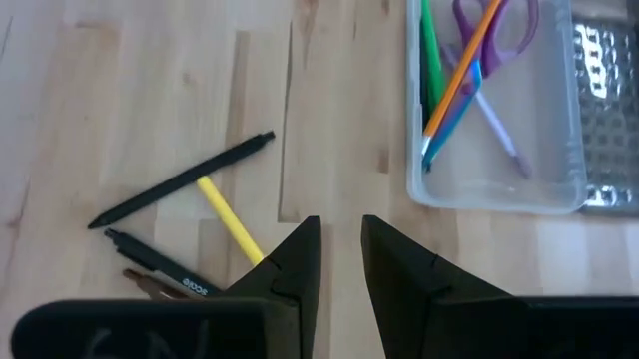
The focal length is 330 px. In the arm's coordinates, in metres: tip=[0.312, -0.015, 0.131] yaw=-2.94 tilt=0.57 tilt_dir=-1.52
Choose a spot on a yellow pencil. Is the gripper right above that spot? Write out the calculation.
Yellow pencil: pixel (230, 224)
Going straight down, the gripper lands at: (313, 239)
Gap right in the picture ≈ -0.060 m
Gap up in the picture ≈ 0.010 m
Picture right, in the arm's axes = (cos(yaw), sin(yaw)) = (cos(-2.94), sin(-2.94)) = (-0.980, -0.200)
Picture up, in the arm's axes = (-sin(yaw), cos(yaw)) = (0.200, -0.980)
Move = gap right × picture right + gap up × picture up = -0.060 × (-0.980, -0.200) + 0.010 × (0.200, -0.980) = (0.061, 0.002) m
Goal = tip + move = (0.312, -0.015) + (0.061, 0.002) = (0.373, -0.013) m
Distance to move = √(0.061² + 0.002²) = 0.061 m
Lined up (within 0.02 m)? 0.061 ≥ 0.02, so no
